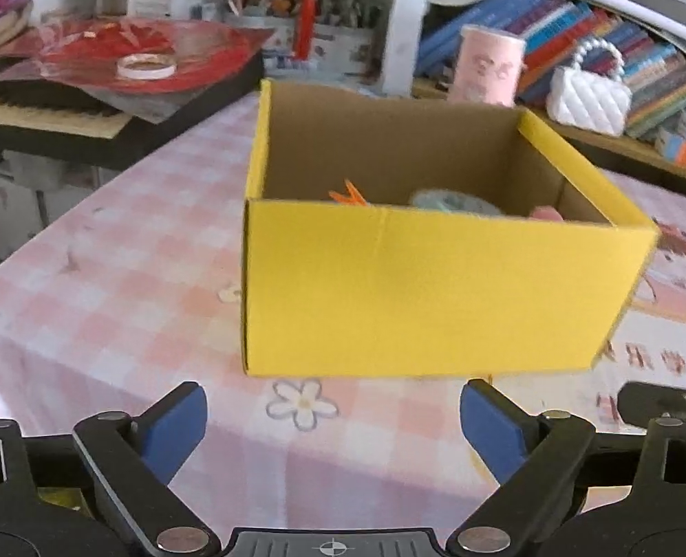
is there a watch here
no
What's the camera depth reading for the pink checked tablecloth at (114, 300), in centimetres?
33.1 centimeters
Is there a yellow cardboard box in this image?
yes
